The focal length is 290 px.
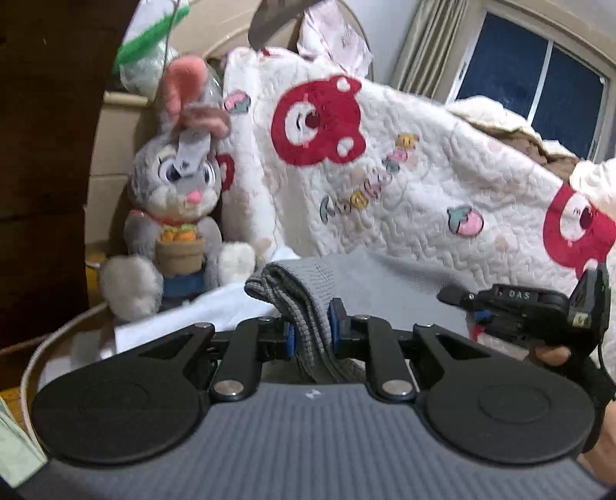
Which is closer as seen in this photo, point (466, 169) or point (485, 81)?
point (466, 169)

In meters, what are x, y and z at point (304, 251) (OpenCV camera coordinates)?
(-0.013, 0.024, 0.578)

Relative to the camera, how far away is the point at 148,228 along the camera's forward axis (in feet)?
1.40

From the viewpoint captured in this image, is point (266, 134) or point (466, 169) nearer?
point (466, 169)

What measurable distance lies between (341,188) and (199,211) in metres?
0.26

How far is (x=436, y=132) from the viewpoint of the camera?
48.9 centimetres

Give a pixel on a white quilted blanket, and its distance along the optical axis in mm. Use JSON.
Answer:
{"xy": [404, 162], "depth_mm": 504}

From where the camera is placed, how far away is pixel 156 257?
42.3 cm

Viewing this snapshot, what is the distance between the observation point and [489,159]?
1.475ft

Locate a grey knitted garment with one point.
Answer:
(370, 285)

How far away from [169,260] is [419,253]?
42.8cm

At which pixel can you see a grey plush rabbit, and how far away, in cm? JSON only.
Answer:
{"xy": [181, 215], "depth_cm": 44.8}

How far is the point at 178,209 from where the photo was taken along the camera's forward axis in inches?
17.36

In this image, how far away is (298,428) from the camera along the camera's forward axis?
4.9cm

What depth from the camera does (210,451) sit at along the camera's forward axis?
40 millimetres

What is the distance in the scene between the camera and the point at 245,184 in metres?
0.56

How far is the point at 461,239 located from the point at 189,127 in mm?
508

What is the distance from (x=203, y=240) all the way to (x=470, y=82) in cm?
208.6

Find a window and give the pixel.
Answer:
(539, 73)

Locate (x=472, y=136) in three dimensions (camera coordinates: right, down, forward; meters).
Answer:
(0.313, -0.200, 0.467)
